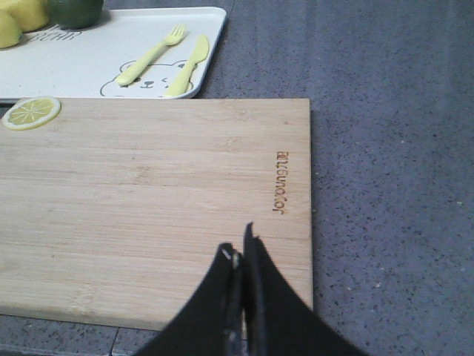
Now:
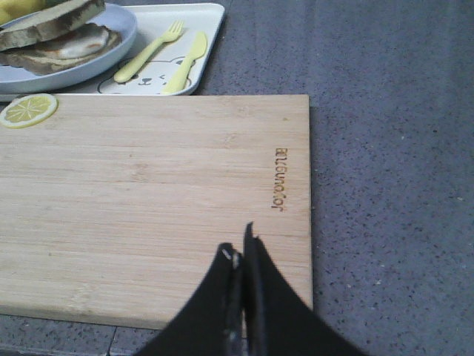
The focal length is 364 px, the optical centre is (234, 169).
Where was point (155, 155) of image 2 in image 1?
[158, 158]
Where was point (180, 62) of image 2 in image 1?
[182, 66]
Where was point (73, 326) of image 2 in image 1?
[76, 327]
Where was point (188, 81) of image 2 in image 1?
[190, 84]
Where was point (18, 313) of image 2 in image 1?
[22, 314]
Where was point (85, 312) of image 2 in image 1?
[88, 313]
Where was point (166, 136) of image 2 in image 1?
[168, 139]
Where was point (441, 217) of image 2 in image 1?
[440, 221]
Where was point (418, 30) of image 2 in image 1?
[418, 34]
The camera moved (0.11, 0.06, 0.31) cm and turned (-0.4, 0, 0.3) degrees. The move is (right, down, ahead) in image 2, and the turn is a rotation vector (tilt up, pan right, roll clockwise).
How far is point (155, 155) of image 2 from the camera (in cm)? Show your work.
Same point in image 1: (158, 158)
Lens distortion: small
With the camera's turn undone = (158, 158) rotated by (0.4, 0, -0.3) degrees = (158, 156)
Parallax in x = 158 − 155 = 3 px, too small to triangulate
Depth by eye ≈ 32.4 cm
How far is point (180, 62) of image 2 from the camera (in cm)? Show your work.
Same point in image 1: (182, 66)
Lens distortion: small
With the camera's turn undone = (182, 66) rotated by (0.4, 0, -0.3) degrees = (181, 64)
Parallax in y = 64 − 62 = 2 px, too small to triangulate
Depth by eye ≈ 47.3 cm
